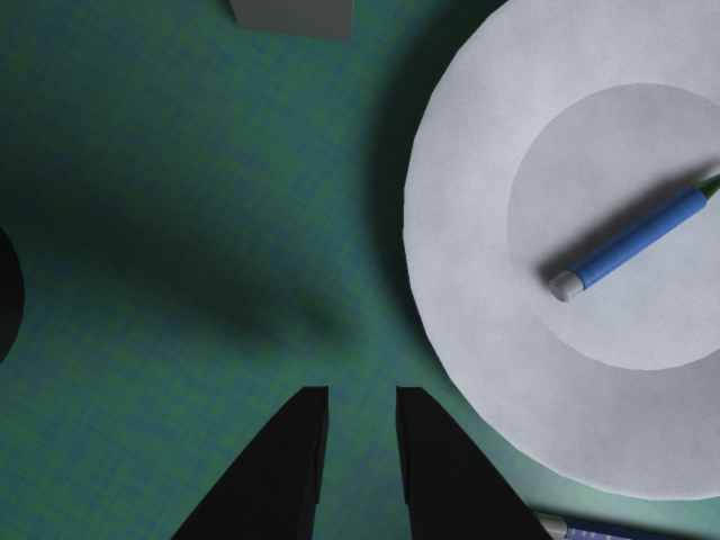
Less than 10 cm between the lens and the pen at (632, 240)? Answer: No.
Q: distance between the spot at pixel (45, 243) and the plate at (545, 195)? Tell me briefly. Answer: Straight line: 18.9 cm.
depth from camera for the plate at (545, 195)
Tell me briefly. Answer: Around 16.6 cm.
